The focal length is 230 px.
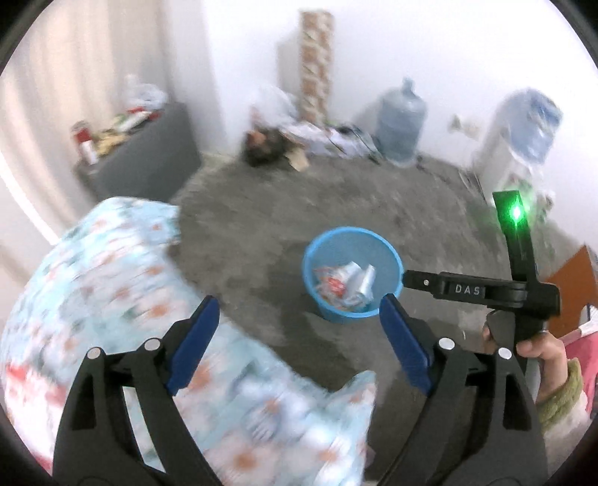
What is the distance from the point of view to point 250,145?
3.555 feet

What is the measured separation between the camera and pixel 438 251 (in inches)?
31.81

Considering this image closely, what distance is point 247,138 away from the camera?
3.718 feet

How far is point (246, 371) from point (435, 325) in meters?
0.705

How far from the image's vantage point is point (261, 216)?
928 mm

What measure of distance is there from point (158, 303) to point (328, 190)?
35.38 inches

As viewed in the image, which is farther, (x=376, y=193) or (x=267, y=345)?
(x=376, y=193)

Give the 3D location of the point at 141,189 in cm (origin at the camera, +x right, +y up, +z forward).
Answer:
(-69.7, 21.1, 80.9)

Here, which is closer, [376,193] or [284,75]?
[376,193]

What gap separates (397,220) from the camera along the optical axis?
90.5cm

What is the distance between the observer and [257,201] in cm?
98.1

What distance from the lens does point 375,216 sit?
3.017 ft

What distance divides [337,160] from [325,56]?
588 mm

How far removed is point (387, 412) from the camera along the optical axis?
489mm

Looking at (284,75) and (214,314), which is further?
(284,75)

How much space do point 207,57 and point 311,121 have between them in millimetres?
696

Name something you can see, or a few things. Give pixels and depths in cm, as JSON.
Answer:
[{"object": "blue bin", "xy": [389, 258], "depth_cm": 57.4}]

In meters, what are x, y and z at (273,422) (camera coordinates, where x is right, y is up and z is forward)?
(-0.024, -0.160, 0.150)
